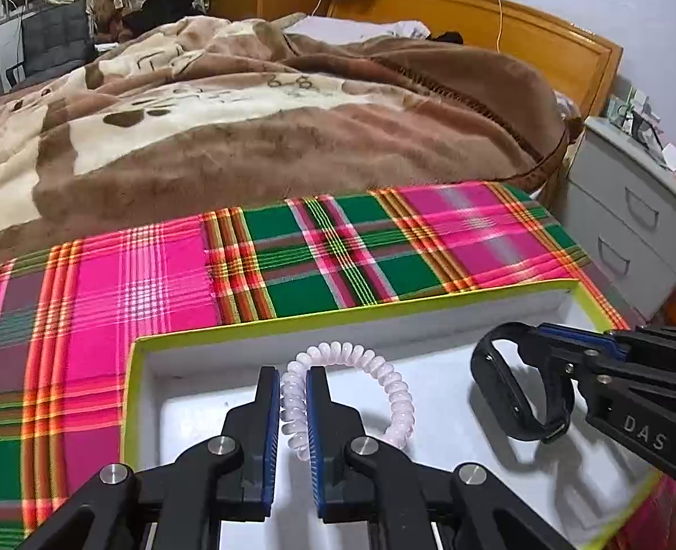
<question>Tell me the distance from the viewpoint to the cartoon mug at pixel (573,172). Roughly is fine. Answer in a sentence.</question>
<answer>I don't see the cartoon mug anywhere in the frame.</answer>
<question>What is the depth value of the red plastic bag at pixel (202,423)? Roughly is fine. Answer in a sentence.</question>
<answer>I'd need a view that shows the red plastic bag, and this one doesn't.</answer>
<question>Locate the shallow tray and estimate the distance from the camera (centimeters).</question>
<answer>(356,312), 17 centimeters</answer>
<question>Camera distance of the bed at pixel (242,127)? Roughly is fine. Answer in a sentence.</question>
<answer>The camera sees the bed at pixel (242,127) at a depth of 50 centimeters.</answer>
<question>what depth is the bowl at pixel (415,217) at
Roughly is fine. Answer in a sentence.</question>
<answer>I can't find the bowl in this picture.</answer>
